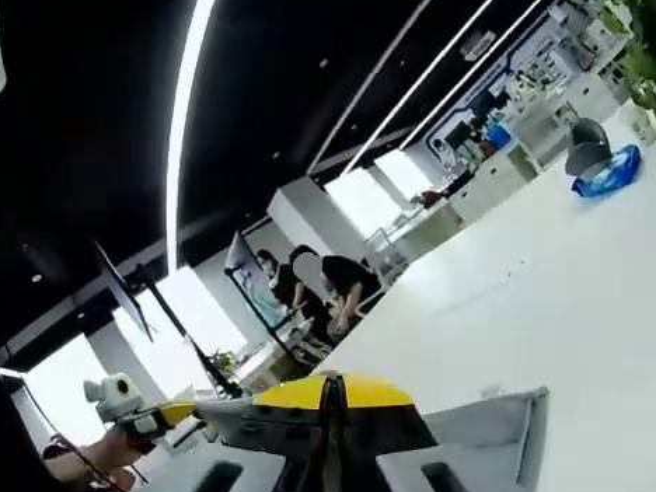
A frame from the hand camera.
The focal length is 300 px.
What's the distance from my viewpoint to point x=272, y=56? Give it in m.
About 2.429 m
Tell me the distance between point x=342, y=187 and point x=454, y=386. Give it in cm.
About 510.2 cm
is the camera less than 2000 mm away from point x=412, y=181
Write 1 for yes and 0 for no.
0
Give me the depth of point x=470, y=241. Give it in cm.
About 89.7 cm
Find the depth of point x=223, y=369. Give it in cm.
About 299.1 cm
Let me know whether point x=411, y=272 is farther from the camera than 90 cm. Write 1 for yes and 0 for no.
1
